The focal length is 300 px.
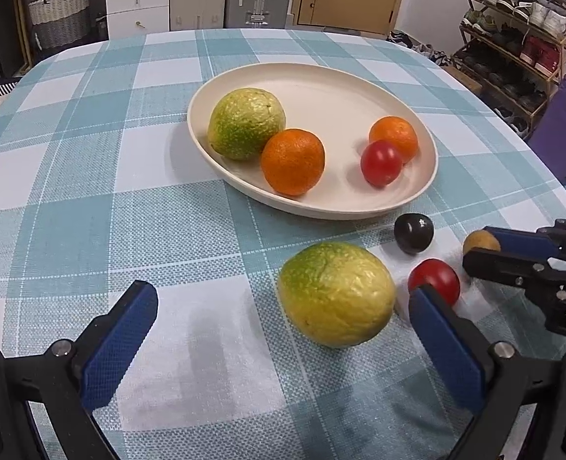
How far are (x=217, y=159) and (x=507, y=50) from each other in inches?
66.49

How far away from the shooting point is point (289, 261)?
0.13 m

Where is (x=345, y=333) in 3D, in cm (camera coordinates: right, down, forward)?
(2.5, 4.2, 11.5)

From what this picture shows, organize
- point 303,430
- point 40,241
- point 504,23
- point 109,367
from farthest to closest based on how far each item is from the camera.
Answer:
point 504,23, point 40,241, point 303,430, point 109,367

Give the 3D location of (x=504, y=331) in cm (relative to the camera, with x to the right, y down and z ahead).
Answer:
(14.4, 7.2, 15.2)

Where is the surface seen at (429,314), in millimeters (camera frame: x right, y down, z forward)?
(51, 31, 95)

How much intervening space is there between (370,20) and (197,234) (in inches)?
99.39

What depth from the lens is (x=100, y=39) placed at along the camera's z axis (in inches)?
45.85

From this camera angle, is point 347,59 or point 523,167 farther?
point 347,59

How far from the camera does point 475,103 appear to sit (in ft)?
1.21

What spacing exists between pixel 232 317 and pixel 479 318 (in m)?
0.15

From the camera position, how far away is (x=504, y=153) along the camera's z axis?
0.948 feet

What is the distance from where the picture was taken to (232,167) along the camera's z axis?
0.20 meters

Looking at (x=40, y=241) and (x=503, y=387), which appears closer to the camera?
(x=503, y=387)

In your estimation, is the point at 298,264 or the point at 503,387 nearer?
the point at 503,387

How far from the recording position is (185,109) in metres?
0.24

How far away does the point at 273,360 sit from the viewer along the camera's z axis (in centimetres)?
13.4

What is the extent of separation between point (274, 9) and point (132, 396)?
170.0 cm

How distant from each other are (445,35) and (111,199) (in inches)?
91.00

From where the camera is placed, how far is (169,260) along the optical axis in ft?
0.52

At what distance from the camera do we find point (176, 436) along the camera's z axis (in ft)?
0.34

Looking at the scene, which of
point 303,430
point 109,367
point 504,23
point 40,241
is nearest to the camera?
point 109,367

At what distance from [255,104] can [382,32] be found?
8.435 feet
